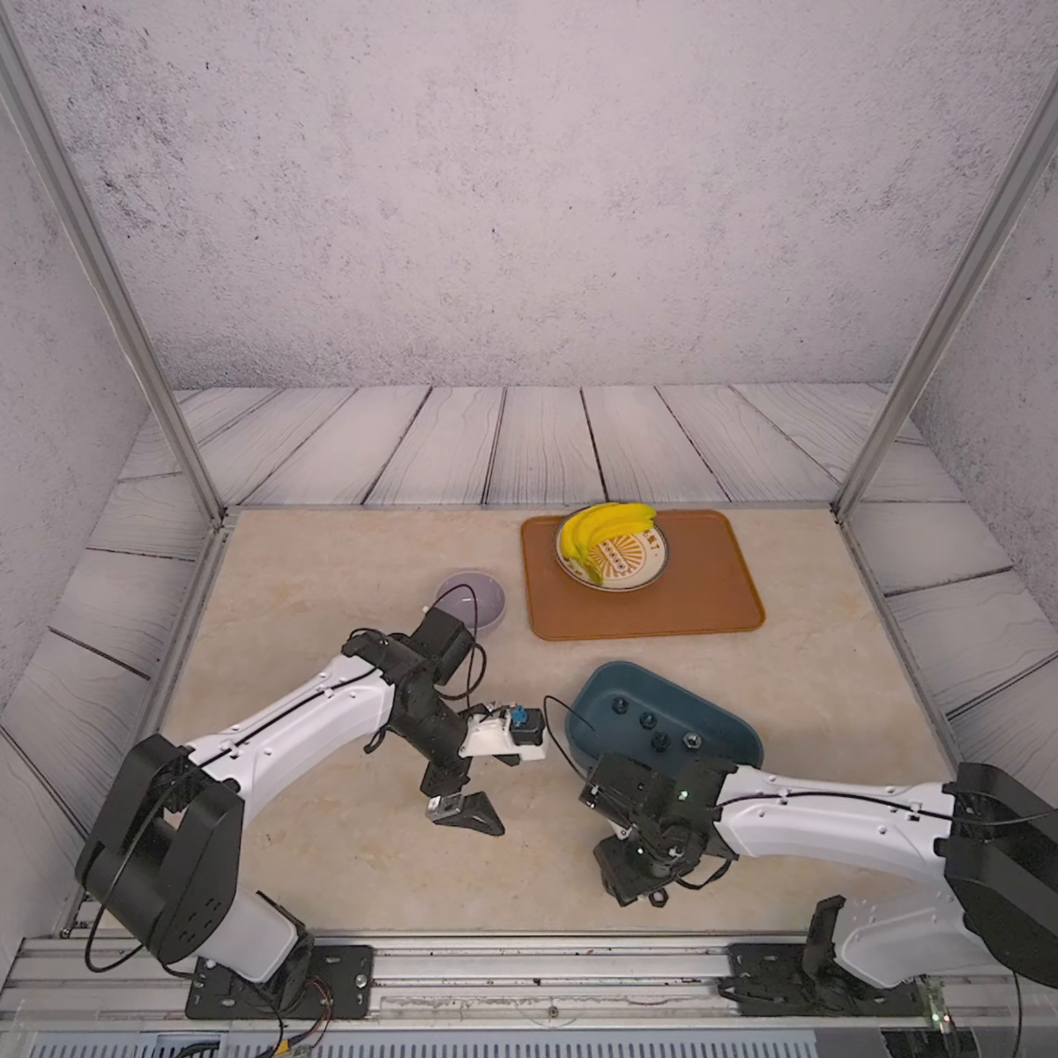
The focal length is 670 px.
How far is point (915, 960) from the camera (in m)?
0.56
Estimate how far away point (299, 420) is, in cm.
112.7
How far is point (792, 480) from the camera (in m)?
1.24
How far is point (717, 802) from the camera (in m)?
0.58
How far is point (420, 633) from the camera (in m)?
0.70
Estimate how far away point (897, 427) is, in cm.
109.9
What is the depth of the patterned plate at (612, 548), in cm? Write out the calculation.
Edge pixels: (553, 548), (671, 548)
Actual size ~ 20.5 cm
Size in pixels = 671 - 553 = 118 px
Distance from the camera = focal length * actual size / size in pixels = 670 * 20.5 / 118 = 116.4 cm
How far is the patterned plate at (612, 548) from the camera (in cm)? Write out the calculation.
Edge pixels: (612, 502), (612, 594)
Actual size ~ 15.9 cm
Size in pixels = 594 - 502 = 92 px
Distance from the camera = focal length * actual size / size in pixels = 670 * 15.9 / 92 = 115.8 cm
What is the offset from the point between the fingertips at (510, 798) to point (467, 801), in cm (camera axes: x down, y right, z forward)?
-2.5, -4.5, -8.0
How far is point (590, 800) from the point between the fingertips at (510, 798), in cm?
11.7
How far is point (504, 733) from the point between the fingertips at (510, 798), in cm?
12.9
